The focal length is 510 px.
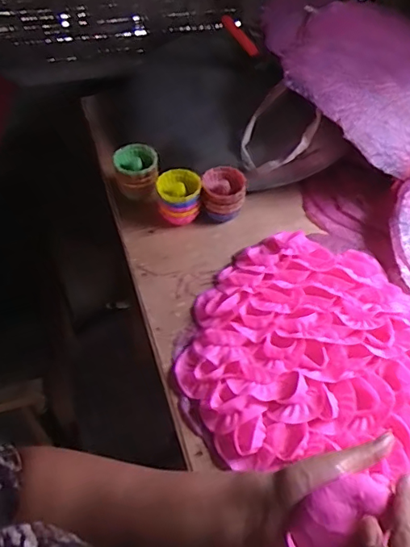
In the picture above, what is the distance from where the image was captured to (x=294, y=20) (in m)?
0.91

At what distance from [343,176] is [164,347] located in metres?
0.48

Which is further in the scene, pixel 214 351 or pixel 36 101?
pixel 36 101

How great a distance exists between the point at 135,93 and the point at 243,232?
0.48 meters

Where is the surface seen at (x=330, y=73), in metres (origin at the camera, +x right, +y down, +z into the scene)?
(0.193, -0.307, 0.757)

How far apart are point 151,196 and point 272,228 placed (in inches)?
7.57

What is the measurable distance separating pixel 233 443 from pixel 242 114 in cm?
48.3

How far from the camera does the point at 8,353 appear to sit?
108.8 cm

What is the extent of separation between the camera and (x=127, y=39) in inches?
49.97

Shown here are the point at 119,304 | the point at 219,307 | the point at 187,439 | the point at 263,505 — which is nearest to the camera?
the point at 263,505

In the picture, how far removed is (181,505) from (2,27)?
1.15 m

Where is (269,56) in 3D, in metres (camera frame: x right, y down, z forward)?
(0.103, -0.351, 0.796)

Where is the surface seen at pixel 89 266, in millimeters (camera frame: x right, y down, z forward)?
(-335, -22, 1511)

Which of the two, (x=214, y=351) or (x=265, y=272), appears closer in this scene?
(x=214, y=351)

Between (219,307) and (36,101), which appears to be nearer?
(219,307)

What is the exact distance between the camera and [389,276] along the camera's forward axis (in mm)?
695

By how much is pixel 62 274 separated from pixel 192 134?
32.77 inches

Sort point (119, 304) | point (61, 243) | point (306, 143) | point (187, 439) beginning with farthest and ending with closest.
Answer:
1. point (119, 304)
2. point (61, 243)
3. point (306, 143)
4. point (187, 439)

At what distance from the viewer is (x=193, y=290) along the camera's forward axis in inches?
27.25

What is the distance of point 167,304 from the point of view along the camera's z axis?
0.67 metres

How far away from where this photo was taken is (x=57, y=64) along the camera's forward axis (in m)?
1.25

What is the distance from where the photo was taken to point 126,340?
169.6 cm

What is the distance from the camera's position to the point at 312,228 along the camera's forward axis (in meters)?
0.77
